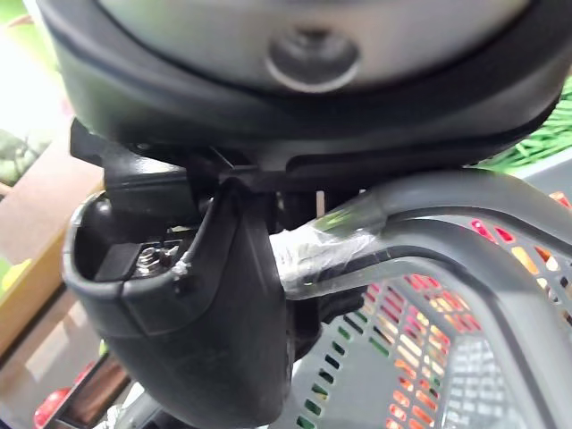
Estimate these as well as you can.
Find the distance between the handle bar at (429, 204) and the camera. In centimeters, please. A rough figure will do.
7 centimeters
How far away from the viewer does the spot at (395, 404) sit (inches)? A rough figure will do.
10 inches
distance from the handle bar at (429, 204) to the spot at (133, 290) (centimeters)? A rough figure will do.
7 centimeters
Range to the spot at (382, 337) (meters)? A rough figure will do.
0.27 meters
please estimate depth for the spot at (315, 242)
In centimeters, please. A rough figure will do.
8 centimeters
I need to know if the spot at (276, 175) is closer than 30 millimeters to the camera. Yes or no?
no
